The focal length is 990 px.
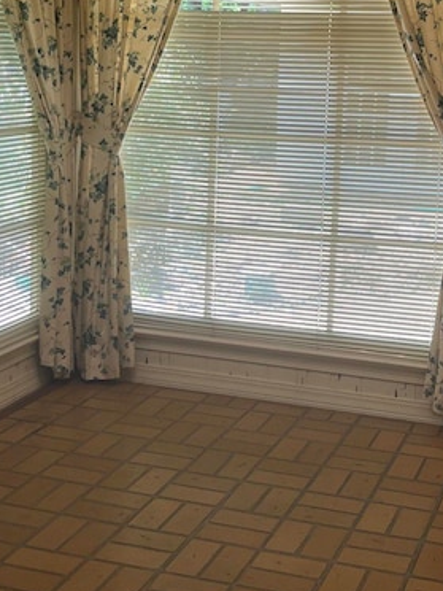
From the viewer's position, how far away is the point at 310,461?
405 cm

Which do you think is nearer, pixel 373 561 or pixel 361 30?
pixel 373 561

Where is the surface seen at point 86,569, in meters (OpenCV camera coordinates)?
(-0.41, 0.84, 3.23)

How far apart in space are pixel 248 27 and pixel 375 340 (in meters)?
1.53

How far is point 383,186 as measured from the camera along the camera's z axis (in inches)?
170

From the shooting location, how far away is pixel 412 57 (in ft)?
13.4

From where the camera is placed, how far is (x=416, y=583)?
3.15 meters

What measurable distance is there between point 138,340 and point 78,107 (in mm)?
1165

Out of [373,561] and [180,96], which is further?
[180,96]

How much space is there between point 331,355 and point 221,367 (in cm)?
56

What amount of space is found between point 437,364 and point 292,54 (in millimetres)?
1512

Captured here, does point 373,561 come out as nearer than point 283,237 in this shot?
Yes

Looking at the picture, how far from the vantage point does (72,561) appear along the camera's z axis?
327cm

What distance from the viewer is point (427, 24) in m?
4.02

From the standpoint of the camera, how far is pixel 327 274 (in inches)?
177

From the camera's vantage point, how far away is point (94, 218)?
474 centimetres

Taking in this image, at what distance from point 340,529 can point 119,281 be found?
179 centimetres

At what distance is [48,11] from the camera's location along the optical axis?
445 centimetres

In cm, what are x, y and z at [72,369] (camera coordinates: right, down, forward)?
(-71, 34, 489)

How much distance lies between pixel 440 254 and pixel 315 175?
67cm

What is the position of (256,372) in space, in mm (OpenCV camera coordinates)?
(170, 359, 4761)
